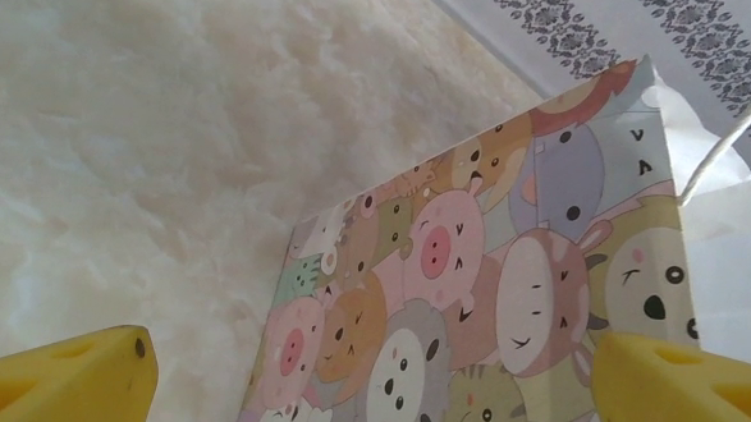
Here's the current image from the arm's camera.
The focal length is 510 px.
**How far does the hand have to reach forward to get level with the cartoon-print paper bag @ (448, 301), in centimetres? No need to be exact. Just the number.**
10

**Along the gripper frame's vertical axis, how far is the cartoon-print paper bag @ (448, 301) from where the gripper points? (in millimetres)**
77 down

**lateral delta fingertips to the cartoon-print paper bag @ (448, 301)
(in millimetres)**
33 right

